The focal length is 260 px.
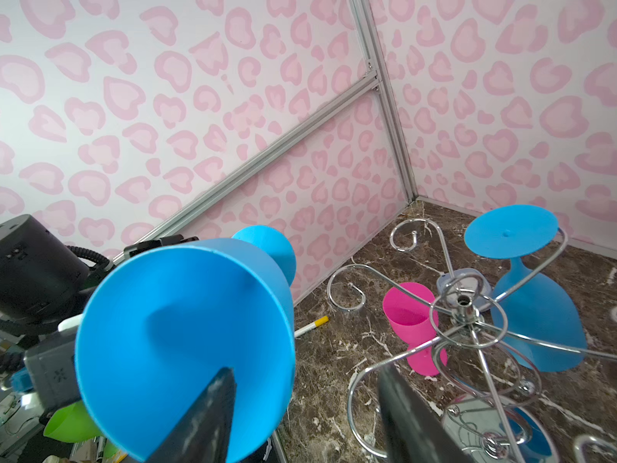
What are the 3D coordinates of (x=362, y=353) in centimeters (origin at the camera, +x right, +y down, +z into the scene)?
(12.0, 25.8, 58.6)

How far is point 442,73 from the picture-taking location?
1.986ft

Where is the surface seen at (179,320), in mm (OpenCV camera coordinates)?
(-68, 44, 136)

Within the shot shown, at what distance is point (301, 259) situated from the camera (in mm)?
833

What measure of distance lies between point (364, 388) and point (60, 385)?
1.727 ft

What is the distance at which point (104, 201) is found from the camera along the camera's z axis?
1.822 feet

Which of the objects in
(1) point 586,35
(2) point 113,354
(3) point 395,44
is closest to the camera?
(2) point 113,354

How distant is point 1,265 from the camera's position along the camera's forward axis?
17.2cm

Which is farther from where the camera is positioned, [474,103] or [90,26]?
[474,103]

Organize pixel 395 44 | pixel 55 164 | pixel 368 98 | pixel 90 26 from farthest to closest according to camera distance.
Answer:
1. pixel 368 98
2. pixel 395 44
3. pixel 55 164
4. pixel 90 26

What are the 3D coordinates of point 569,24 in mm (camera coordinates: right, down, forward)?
(396, -296, 403)

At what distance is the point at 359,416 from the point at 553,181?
1.949 feet

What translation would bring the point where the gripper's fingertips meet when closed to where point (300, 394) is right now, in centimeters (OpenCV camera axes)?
(-1.6, 29.3, 49.1)

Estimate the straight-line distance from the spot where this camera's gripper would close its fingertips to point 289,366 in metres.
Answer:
0.014

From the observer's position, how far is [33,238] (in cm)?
18.8

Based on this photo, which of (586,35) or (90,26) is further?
(90,26)

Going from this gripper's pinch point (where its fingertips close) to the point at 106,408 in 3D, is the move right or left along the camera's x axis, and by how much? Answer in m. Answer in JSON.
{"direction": "left", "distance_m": 0.079}

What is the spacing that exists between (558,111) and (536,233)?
0.386 m

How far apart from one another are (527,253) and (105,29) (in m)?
0.728

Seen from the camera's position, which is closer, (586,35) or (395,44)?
(586,35)

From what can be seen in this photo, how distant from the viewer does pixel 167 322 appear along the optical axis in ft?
0.435

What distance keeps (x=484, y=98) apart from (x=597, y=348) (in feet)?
1.541

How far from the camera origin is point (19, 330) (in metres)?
0.209

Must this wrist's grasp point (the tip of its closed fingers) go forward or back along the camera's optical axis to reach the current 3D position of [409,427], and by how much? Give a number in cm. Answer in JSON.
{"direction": "back", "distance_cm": 2.9}

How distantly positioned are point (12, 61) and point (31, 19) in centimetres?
7.4

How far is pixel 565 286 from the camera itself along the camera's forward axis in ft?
1.644

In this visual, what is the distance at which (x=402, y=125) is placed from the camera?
31.36 inches
